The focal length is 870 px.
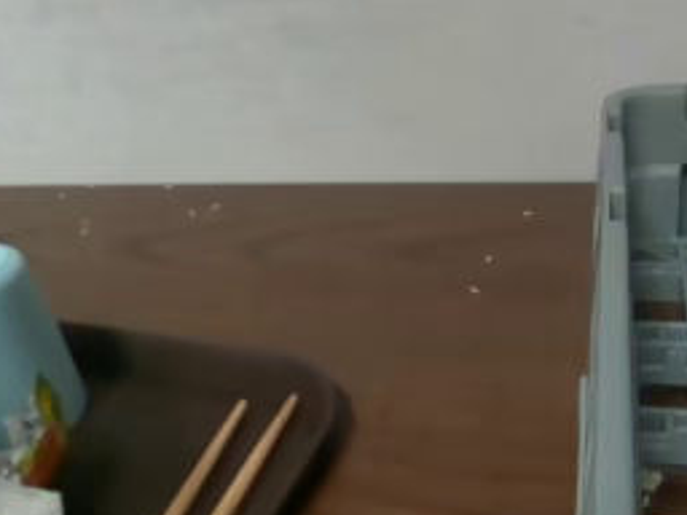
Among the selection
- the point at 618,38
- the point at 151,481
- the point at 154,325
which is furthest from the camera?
the point at 618,38

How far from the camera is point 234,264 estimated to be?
547 millimetres

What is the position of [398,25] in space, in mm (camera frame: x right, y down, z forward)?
(35, -151, 580)

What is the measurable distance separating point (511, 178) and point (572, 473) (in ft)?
0.973

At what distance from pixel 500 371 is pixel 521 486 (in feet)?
0.259

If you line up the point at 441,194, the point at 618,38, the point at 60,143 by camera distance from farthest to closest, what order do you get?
the point at 60,143, the point at 441,194, the point at 618,38

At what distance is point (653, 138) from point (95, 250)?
1.170 ft

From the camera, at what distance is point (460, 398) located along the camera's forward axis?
1.317 ft

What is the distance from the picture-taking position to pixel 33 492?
32.0 centimetres

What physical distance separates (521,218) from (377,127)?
0.415 feet

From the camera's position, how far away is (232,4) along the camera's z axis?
1.976ft

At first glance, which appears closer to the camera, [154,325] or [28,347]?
[28,347]

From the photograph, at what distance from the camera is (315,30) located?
596 millimetres

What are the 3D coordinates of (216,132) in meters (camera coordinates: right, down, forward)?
(-0.096, -0.092, 0.650)

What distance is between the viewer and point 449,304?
0.476m

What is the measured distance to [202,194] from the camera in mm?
652

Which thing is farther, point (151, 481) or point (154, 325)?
point (154, 325)

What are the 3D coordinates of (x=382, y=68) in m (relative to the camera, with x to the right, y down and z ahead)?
(0.025, -0.127, 0.596)

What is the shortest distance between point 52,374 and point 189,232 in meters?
0.218

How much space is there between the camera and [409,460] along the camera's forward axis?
0.367m

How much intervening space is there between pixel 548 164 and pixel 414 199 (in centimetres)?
9.3

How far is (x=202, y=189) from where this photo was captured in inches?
26.11

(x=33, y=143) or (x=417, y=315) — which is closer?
(x=417, y=315)
